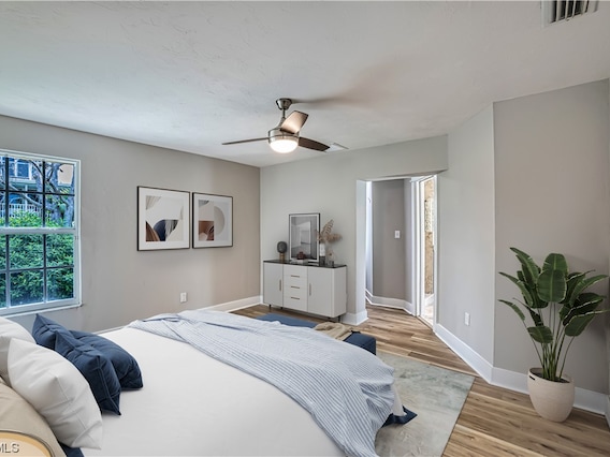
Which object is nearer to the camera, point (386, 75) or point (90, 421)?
point (90, 421)

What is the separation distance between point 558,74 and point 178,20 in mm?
2658

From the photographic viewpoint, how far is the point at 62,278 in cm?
340

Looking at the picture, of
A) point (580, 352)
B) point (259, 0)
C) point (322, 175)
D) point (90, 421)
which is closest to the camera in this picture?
point (90, 421)

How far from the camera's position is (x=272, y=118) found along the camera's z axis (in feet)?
10.5

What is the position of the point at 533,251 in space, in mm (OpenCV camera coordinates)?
(1919, 195, 2726)

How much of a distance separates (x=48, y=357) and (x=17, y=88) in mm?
2418

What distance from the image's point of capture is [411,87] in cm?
256

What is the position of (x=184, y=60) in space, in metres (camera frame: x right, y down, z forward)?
(-0.82, -1.13, 2.07)

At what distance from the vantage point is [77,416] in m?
1.07

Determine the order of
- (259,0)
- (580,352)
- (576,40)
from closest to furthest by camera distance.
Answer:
1. (259,0)
2. (576,40)
3. (580,352)

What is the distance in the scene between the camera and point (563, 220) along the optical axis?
103 inches

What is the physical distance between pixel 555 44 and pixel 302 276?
12.2ft

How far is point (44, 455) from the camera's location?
80cm

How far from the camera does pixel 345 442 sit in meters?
1.51

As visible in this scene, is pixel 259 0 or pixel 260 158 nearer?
pixel 259 0

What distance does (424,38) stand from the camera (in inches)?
74.4

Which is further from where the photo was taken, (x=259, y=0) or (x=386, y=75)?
(x=386, y=75)

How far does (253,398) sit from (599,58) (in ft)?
9.93

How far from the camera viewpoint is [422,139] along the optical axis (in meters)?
4.05

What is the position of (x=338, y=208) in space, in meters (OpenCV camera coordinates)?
(0.51, -0.30, 4.82)

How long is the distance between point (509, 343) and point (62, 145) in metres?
4.92

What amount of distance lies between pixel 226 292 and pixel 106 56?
3833 mm
